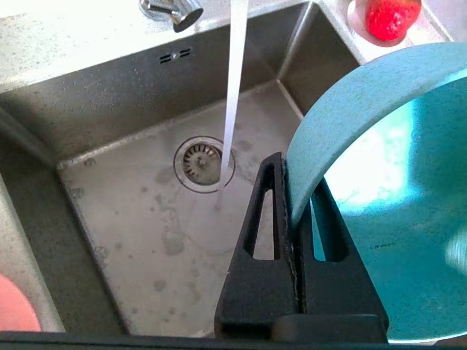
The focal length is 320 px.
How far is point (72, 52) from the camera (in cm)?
40.1
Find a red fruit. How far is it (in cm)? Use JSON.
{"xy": [391, 16], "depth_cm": 46.8}
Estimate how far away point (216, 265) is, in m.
0.557
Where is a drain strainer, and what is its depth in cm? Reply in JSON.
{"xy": [202, 165], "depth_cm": 61.2}
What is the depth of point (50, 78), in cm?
39.2
